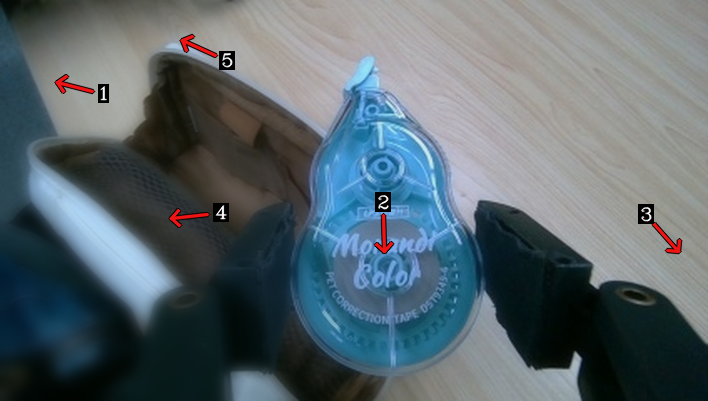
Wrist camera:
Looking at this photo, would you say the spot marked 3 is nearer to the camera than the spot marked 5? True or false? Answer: True
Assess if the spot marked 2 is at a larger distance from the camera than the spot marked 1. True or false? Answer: False
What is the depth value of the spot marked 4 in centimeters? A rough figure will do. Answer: 20cm
